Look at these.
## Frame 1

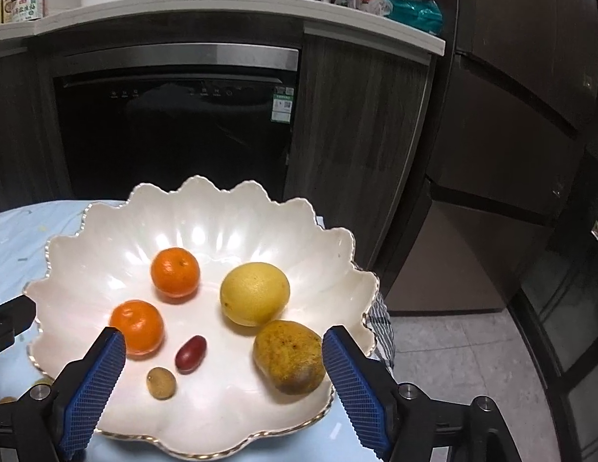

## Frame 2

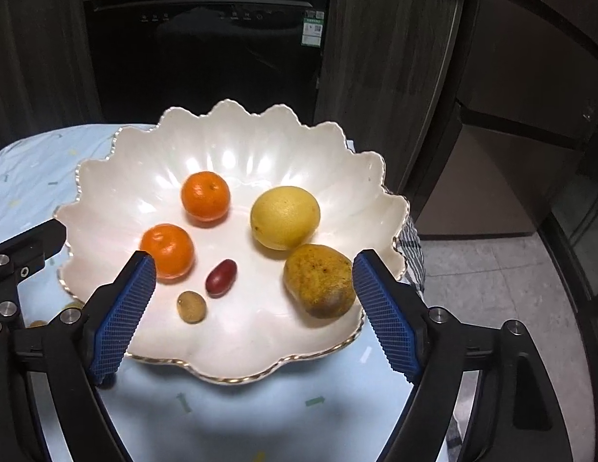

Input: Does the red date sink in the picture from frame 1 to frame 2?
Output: no
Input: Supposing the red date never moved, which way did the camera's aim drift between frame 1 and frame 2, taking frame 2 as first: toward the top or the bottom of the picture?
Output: the top
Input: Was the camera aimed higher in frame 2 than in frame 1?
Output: no
